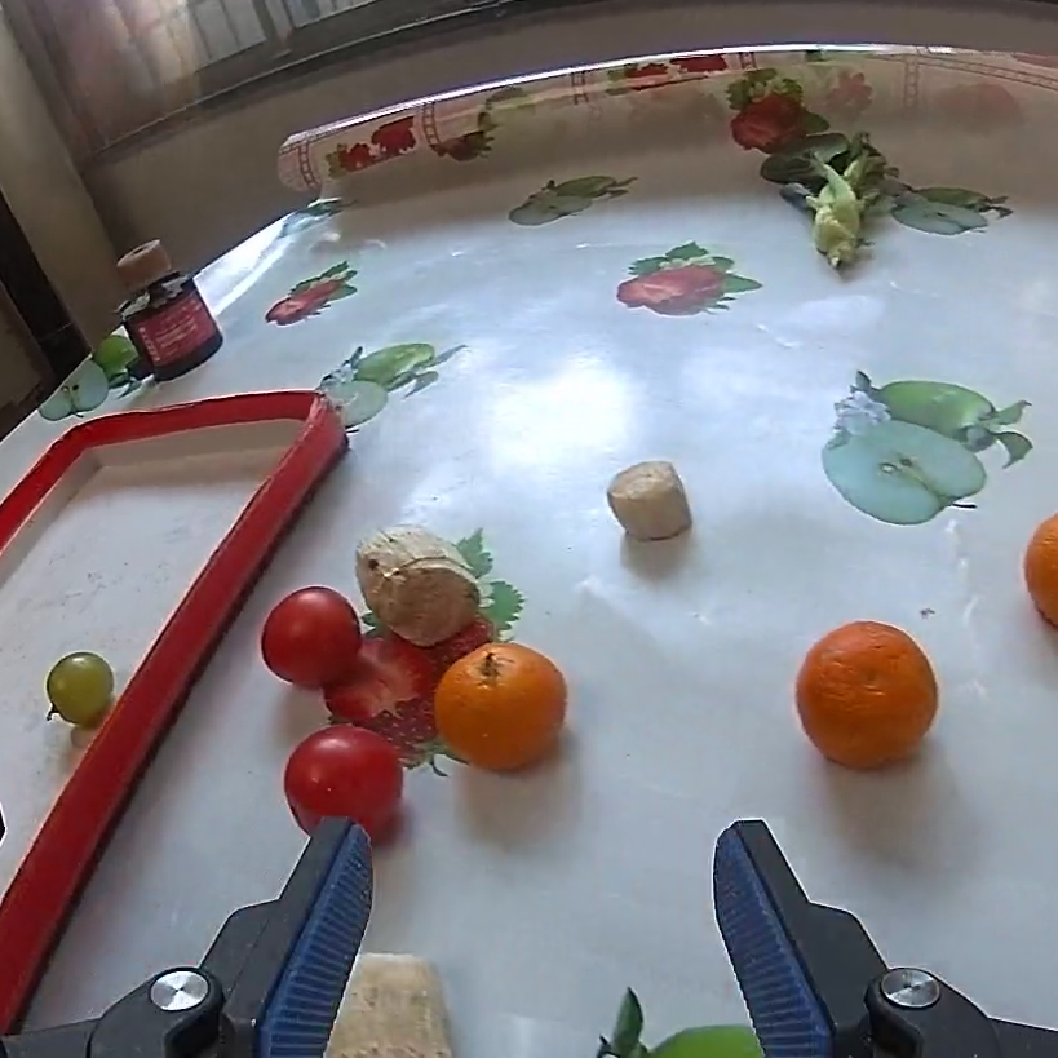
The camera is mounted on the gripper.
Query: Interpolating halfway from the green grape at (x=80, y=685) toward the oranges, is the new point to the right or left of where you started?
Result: right
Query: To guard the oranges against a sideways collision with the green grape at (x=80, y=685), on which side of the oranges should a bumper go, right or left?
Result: left
